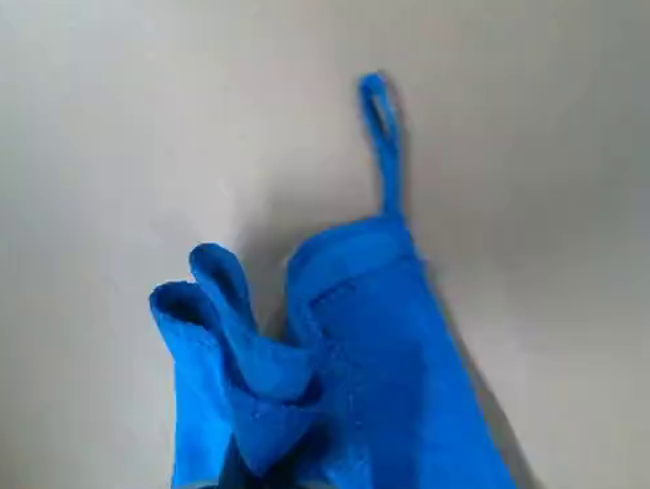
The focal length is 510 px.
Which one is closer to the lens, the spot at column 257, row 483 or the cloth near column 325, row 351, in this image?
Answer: the spot at column 257, row 483
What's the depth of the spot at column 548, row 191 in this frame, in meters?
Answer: approximately 0.167 m
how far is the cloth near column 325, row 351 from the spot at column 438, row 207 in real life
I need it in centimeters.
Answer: approximately 6.1 cm
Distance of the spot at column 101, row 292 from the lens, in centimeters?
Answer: approximately 21.2 cm
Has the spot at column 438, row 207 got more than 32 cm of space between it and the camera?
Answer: no
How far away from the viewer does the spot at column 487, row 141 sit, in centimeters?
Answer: approximately 16.8 cm
